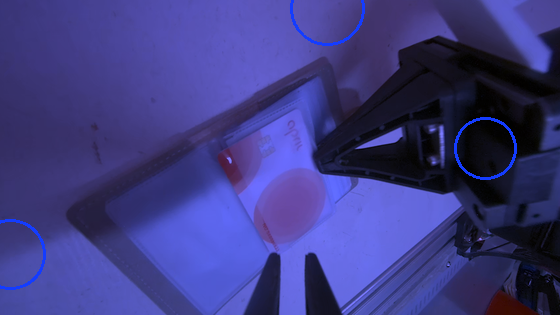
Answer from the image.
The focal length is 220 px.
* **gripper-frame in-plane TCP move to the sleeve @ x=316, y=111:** right by 1.8 cm; up by 3.8 cm
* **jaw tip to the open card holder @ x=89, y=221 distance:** 9.8 cm
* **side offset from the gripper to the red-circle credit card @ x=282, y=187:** left by 0.4 cm
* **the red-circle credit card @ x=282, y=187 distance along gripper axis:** 5.8 cm
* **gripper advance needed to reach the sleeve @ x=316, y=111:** 8.1 cm
